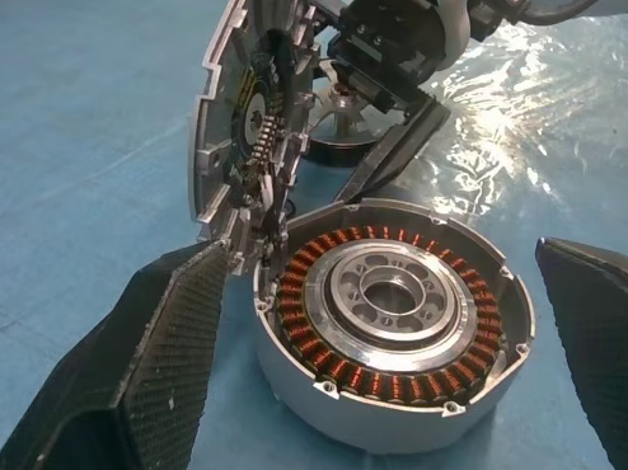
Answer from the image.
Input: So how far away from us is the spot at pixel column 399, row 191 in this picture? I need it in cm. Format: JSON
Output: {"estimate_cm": 27.8}
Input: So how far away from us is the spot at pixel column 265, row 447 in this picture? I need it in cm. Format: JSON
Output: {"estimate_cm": 16.0}
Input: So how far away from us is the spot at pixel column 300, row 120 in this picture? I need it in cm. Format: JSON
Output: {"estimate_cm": 18.9}
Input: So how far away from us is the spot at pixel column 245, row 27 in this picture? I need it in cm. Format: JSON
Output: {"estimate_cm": 12.7}
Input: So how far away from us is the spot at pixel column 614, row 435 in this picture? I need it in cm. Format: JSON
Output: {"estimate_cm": 7.7}
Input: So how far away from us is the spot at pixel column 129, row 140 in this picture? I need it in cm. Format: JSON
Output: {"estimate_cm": 28.3}
